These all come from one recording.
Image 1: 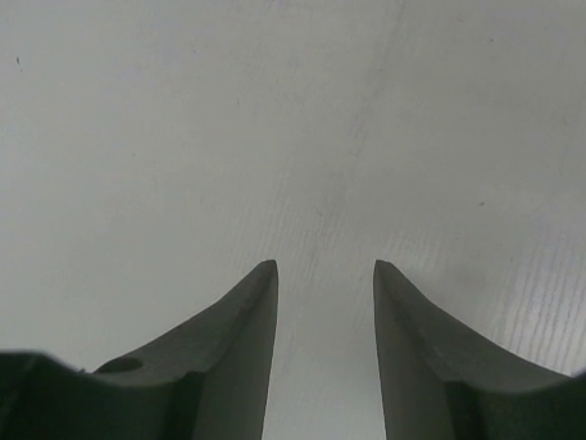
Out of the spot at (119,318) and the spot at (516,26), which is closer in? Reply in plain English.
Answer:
The spot at (516,26) is closer to the camera.
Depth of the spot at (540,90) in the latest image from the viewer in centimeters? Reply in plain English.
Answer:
28.3 cm or so.
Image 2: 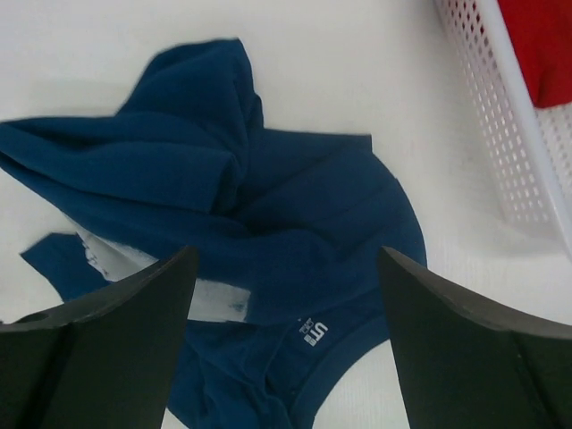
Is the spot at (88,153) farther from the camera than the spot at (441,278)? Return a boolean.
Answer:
true
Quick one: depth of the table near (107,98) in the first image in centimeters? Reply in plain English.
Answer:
Looks like 38.7 cm.
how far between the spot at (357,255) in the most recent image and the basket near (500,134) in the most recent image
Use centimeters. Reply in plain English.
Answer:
About 16.2 cm.
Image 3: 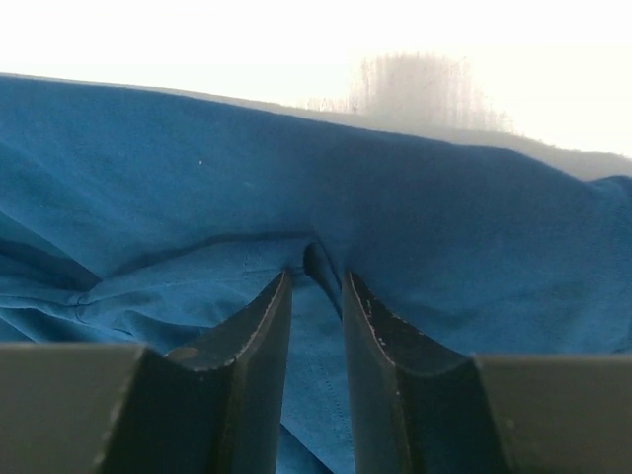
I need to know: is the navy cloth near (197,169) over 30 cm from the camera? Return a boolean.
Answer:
false
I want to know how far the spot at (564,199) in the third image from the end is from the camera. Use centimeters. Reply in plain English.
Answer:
About 27.1 cm.
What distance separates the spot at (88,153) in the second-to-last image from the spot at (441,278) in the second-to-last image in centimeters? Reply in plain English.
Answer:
Just about 26.1 cm.
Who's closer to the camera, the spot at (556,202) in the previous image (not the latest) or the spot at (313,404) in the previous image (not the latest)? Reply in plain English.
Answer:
Should be the spot at (556,202) in the previous image (not the latest).
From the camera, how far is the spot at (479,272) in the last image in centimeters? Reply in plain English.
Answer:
That's 12.5 cm.
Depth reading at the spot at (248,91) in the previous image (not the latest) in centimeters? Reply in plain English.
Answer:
It's about 32.4 cm away.
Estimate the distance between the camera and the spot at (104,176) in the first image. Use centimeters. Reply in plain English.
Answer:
Somewhere near 37.8 cm.
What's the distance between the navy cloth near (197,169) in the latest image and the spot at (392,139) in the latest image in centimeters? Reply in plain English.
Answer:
About 7.7 cm apart.
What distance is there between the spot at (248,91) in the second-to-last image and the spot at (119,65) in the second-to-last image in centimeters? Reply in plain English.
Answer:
About 13.5 cm apart.
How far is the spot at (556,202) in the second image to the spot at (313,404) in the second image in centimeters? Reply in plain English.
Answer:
Around 25.3 cm.
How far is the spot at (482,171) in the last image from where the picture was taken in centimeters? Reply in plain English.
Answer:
11.2 cm or so.
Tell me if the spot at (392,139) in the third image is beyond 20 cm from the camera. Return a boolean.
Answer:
false
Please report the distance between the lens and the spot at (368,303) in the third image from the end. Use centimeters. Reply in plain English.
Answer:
Depth: 30.0 cm.
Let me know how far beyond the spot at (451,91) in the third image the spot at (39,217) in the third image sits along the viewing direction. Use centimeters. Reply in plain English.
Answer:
7.4 cm more distance.
